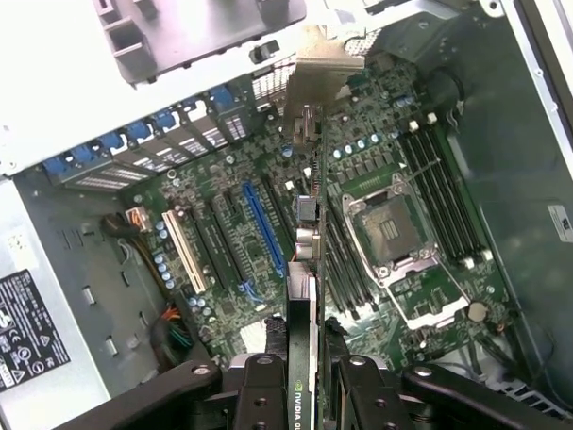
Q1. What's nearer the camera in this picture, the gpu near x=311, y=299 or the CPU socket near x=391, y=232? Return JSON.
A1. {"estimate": "gpu"}

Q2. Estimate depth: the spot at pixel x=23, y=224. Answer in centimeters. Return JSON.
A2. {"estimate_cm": 22.6}

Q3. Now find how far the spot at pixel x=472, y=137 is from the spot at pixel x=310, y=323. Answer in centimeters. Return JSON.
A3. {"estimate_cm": 28.3}

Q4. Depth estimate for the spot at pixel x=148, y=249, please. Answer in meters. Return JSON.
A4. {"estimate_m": 0.369}

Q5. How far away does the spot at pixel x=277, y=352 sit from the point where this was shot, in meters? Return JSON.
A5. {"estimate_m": 0.122}

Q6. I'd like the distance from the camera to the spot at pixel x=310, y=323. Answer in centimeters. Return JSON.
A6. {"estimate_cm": 13.6}

